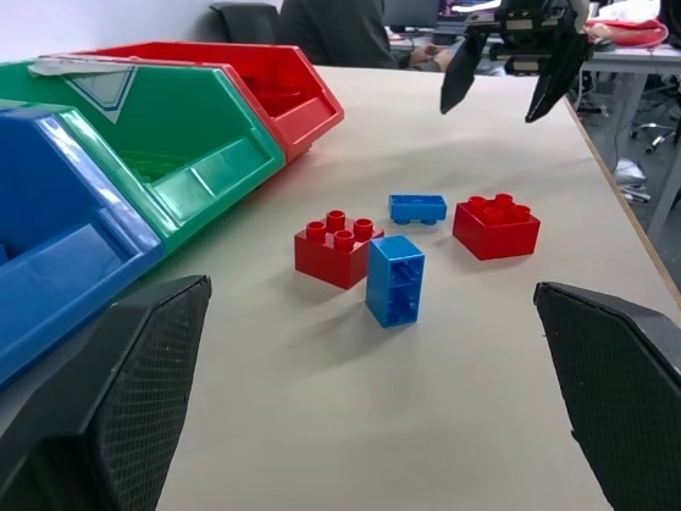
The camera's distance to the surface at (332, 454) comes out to fifteen centimetres.
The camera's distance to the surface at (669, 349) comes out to seven centimetres.
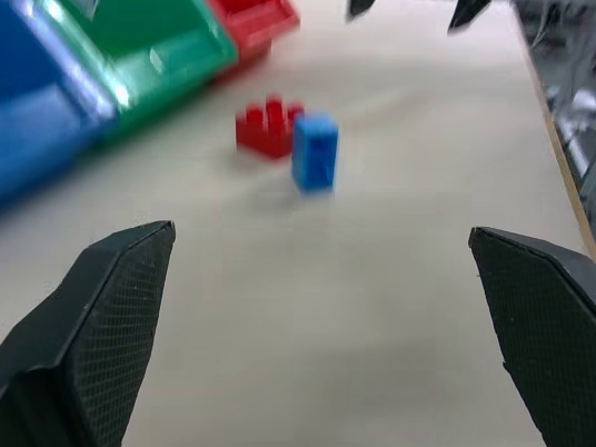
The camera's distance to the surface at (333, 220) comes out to twenty-one centimetres.
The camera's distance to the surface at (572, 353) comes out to seven centimetres.
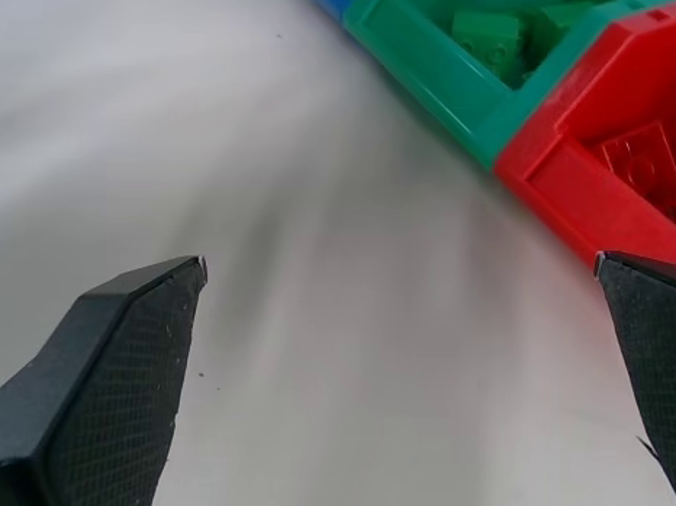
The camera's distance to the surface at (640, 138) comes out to twenty-one centimetres.
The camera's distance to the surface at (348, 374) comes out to nineteen centimetres.
